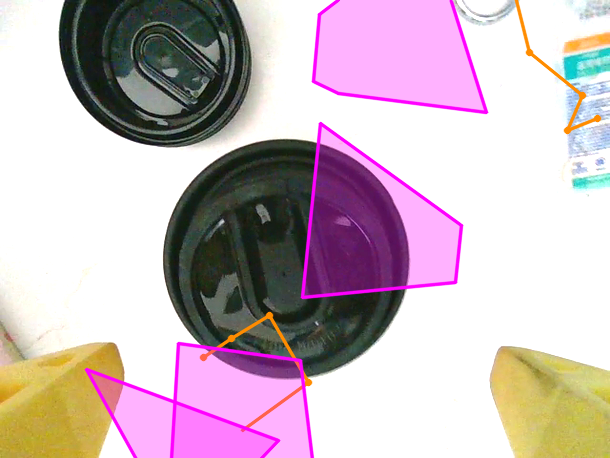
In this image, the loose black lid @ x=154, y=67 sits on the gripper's left.
